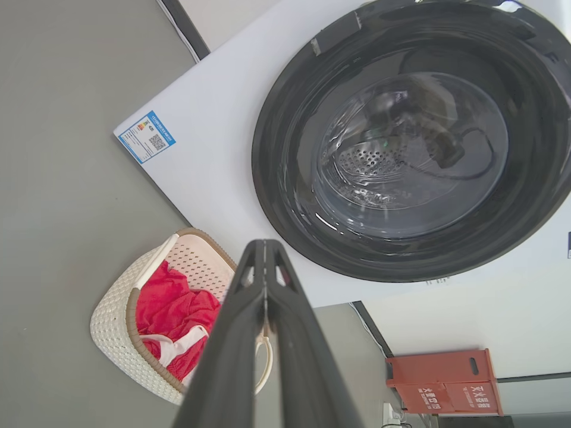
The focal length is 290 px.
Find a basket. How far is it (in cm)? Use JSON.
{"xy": [117, 321], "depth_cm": 41.3}
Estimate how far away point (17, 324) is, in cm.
39.6
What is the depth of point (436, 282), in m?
0.596
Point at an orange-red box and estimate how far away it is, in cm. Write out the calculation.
Position in the image: (442, 380)
Edges: (386, 382), (496, 382)
Span in pixels = 496 - 386 = 110 px
True span ≈ 47.5 cm
Depth = focal length * true span / span in pixels = 290 * 47.5 / 110 = 125.2 cm
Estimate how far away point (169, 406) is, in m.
0.528
